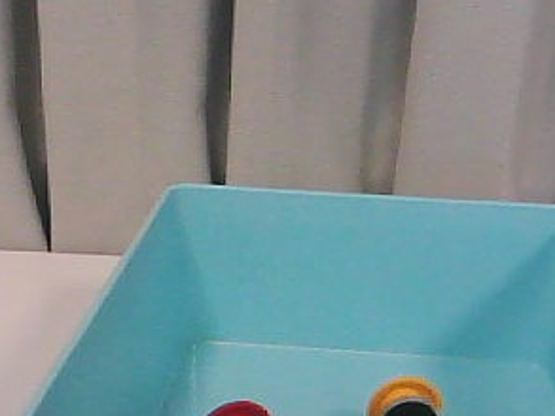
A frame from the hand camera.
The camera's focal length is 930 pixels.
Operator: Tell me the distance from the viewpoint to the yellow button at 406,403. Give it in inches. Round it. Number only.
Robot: 17
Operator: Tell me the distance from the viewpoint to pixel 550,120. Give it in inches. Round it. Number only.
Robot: 25
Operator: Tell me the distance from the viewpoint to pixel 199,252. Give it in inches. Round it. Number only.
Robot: 21
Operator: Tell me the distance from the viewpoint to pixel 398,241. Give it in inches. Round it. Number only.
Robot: 21
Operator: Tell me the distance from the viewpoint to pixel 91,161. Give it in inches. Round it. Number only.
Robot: 26
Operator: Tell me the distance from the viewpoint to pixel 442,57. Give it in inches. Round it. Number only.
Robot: 24
